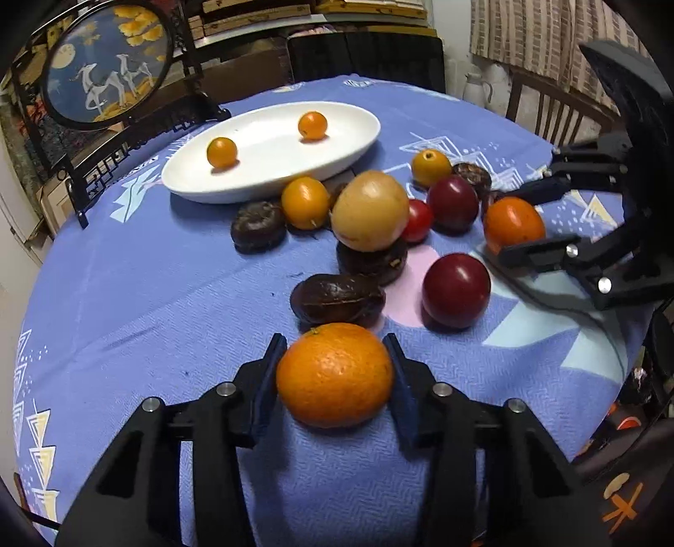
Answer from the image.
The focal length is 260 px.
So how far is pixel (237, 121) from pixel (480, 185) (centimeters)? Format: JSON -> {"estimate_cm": 34.1}
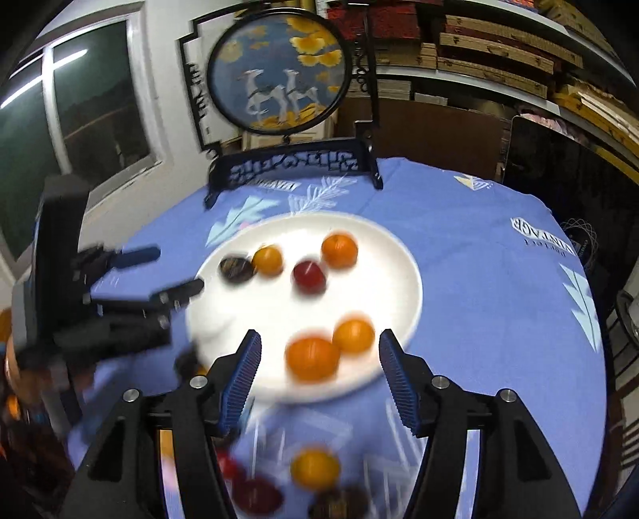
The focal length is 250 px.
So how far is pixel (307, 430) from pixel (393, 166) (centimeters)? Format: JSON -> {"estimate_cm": 58.2}
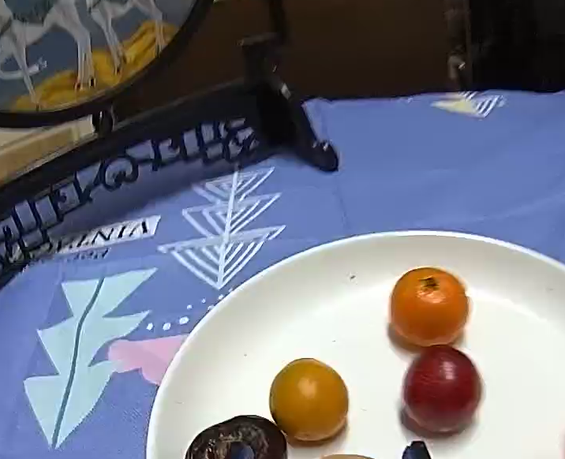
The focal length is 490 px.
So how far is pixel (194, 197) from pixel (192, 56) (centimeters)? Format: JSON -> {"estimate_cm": 76.8}
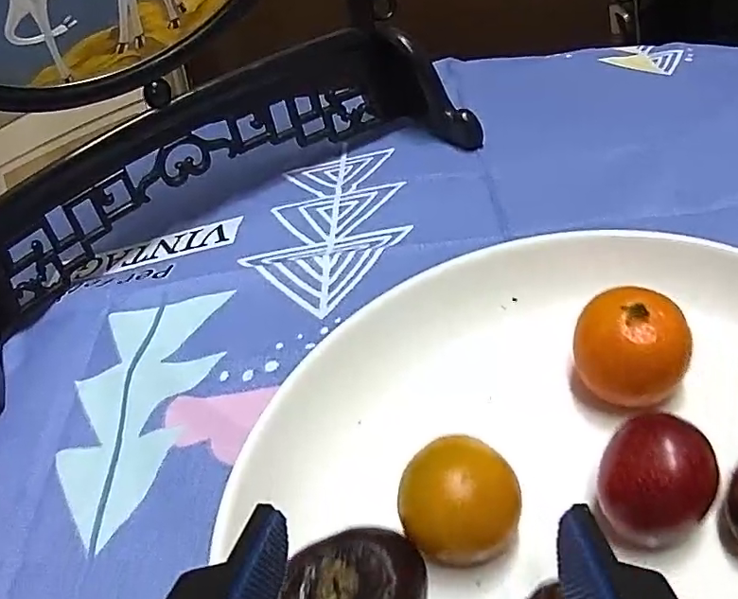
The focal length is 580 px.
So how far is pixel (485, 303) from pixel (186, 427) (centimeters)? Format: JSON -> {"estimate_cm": 14.2}
